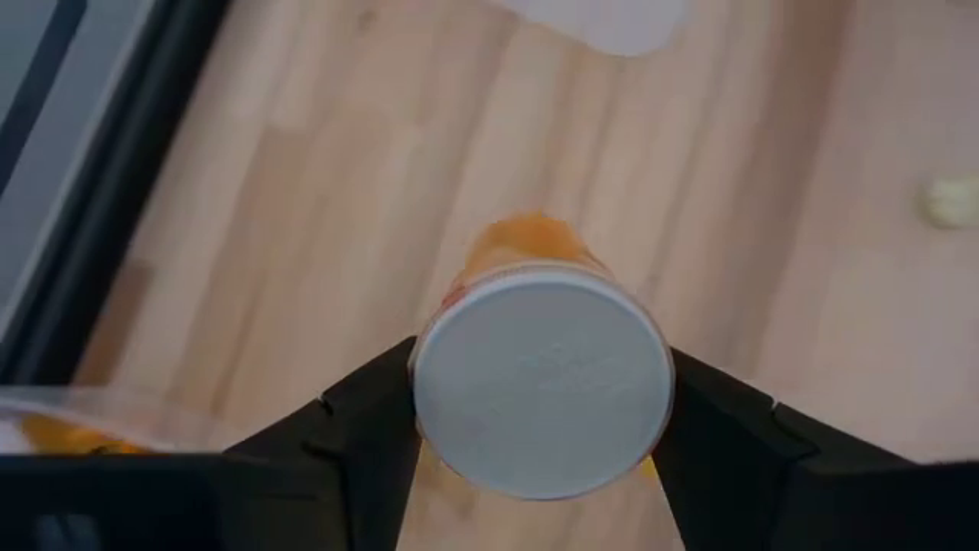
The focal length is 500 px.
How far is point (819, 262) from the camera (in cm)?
19.4
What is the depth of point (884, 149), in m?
0.200
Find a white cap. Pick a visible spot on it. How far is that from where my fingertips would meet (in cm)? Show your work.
Where the fingertips would meet: pixel (539, 367), depth ~ 11.0 cm
White cap: pixel (545, 366), depth ~ 7.6 cm
Ahead = object depth - fingertip depth = 7.6 - 11.0 = -3.4 cm
Right of the fingertips ~ -0.2 cm
Down from the fingertips ~ -0.6 cm
Straight-line distance = sqrt(ahead**2 + right**2 + down**2) = sqrt((-3.4)**2 + (-0.2)**2 + (-0.6)**2) = 3.5 cm
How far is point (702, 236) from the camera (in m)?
0.198
